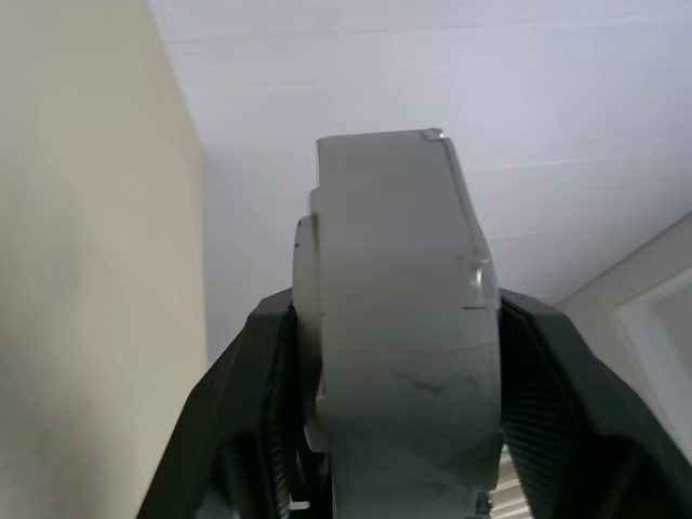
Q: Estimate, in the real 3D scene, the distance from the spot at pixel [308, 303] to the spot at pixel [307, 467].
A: Just about 32 mm.
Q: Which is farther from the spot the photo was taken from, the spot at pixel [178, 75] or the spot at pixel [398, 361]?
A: It's the spot at pixel [178, 75].
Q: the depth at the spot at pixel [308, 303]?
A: Estimated at 78 mm.
